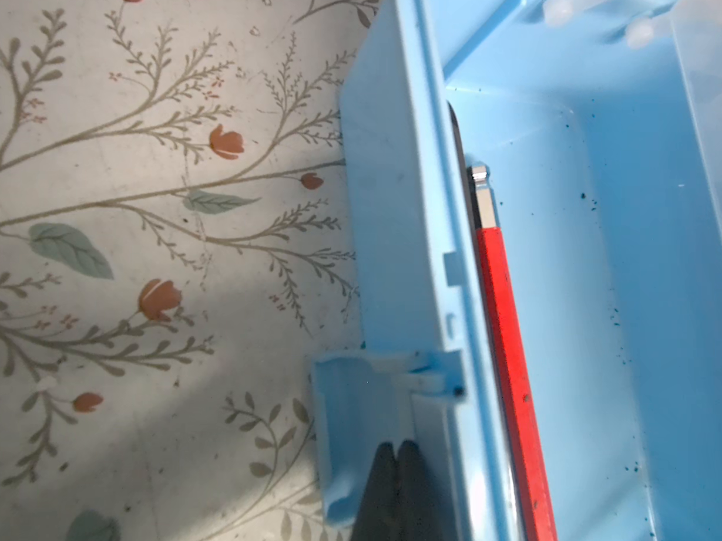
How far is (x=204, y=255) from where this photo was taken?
0.135 meters

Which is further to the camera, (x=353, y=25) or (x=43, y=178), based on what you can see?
(x=353, y=25)

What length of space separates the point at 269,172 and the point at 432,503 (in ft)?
0.364

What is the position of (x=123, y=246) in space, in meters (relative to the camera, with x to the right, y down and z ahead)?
(-0.071, -0.007, 0.127)

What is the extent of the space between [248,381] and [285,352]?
0.045 feet

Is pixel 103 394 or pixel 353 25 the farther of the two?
pixel 353 25

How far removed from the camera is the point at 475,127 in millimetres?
172

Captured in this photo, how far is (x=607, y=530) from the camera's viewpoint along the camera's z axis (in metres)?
0.175

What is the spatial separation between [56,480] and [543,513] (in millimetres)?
152

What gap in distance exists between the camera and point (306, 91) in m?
0.153

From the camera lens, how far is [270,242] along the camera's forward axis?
14.2cm

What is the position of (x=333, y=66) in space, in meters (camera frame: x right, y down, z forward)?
(-0.011, -0.078, 0.159)

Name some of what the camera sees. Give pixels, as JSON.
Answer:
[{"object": "latch", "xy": [356, 437]}]

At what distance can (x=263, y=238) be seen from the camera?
142 millimetres

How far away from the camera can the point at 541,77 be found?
0.166m

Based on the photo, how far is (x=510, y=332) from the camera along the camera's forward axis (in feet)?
0.483

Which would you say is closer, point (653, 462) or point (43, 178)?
point (43, 178)

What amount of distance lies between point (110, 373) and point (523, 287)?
0.504 feet
